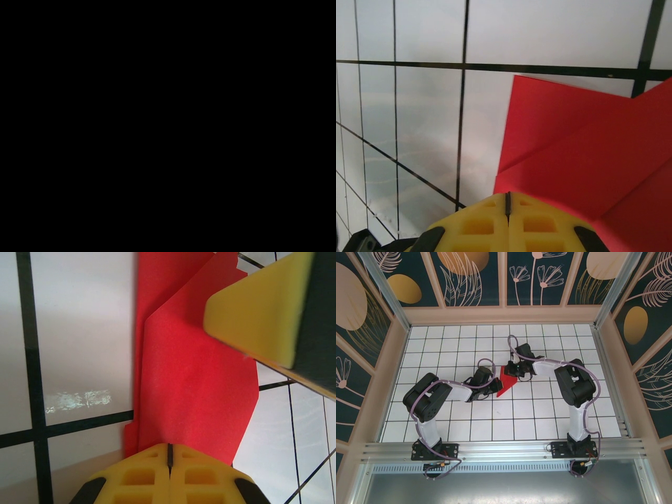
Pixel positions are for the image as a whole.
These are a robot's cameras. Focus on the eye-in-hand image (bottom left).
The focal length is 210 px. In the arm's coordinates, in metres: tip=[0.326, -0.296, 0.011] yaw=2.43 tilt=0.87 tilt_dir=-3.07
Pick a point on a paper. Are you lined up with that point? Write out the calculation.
Paper: pixel (194, 383)
Where the gripper would land, going straight down: (162, 452)
Gap right in the picture ~ 0.017 m
Gap up in the picture ~ 0.033 m
Picture right, in the arm's axes = (cos(yaw), sin(yaw)) = (cos(2.43), sin(2.43)) = (-0.757, 0.653)
Picture up, in the arm's axes = (-sin(yaw), cos(yaw)) = (-0.653, -0.757)
Move = gap right * picture right + gap up * picture up = 0.017 * (-0.757, 0.653) + 0.033 * (-0.653, -0.757) = (-0.034, -0.014) m
New position = tip + move = (0.326, -0.296) + (-0.034, -0.014) = (0.292, -0.310) m
Length of the move = sqrt((-0.034)**2 + (-0.014)**2) = 0.037 m
Lined up (within 0.02 m)? 0.037 >= 0.02, so no
